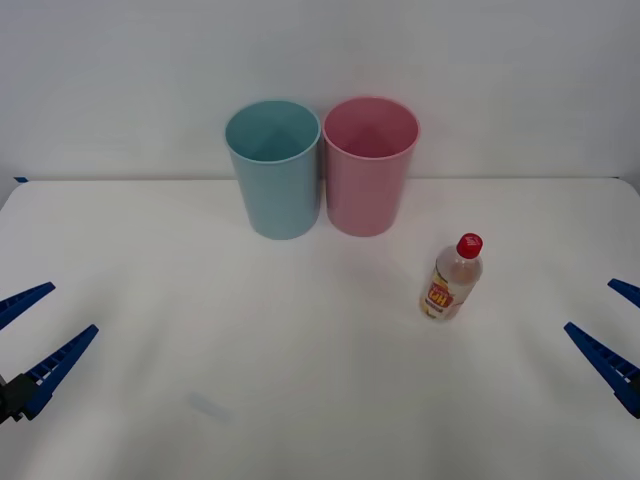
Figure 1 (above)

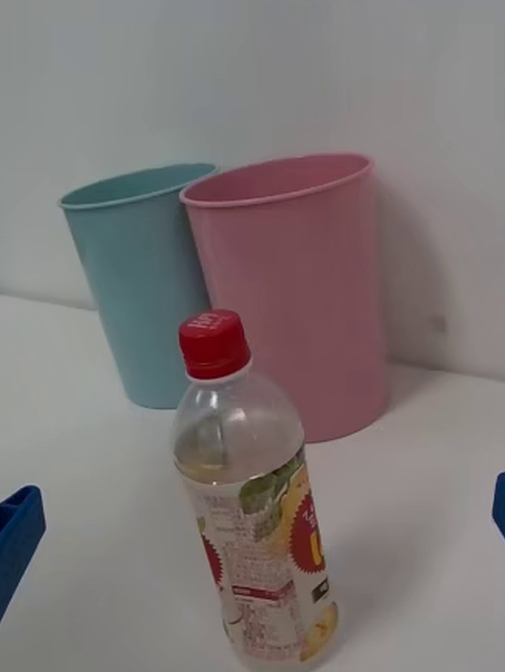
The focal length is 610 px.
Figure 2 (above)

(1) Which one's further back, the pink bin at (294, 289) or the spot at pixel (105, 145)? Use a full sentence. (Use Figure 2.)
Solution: Between the pink bin at (294, 289) and the spot at pixel (105, 145), the one lying at greater depth is the spot at pixel (105, 145).
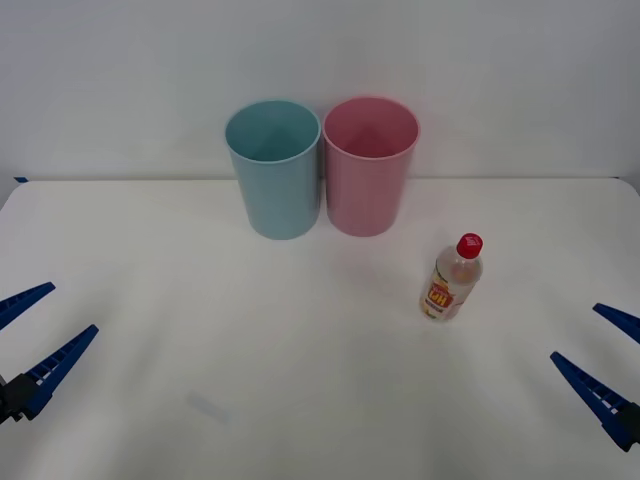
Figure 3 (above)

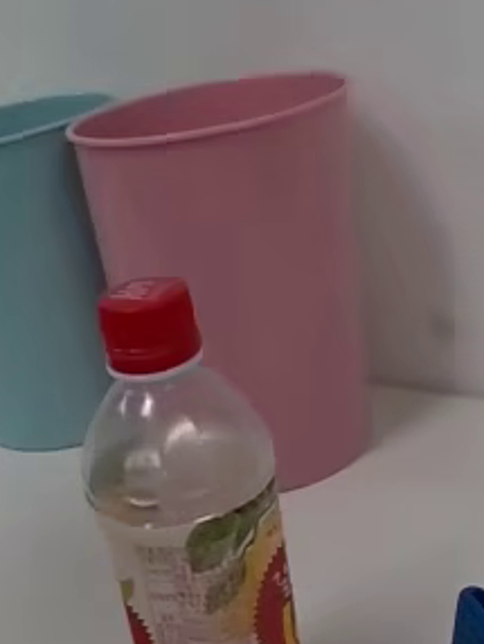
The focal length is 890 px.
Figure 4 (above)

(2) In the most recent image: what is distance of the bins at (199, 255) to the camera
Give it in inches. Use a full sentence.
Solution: The camera sees the bins at (199, 255) at a depth of 18.9 inches.
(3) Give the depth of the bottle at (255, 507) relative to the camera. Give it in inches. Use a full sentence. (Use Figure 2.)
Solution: Along the camera's viewing axis, the bottle at (255, 507) is 11.6 inches out.
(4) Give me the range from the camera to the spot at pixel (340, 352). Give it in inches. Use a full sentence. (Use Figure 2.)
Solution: From the look of it, the spot at pixel (340, 352) is 20.0 inches from the camera.
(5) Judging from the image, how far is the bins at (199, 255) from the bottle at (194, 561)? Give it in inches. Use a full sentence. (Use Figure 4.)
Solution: The 3D distance between the bins at (199, 255) and the bottle at (194, 561) comes to 8.8 inches.
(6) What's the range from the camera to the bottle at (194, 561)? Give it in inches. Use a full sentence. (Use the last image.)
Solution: Seen from the camera, the bottle at (194, 561) lies at a depth of 11.4 inches.
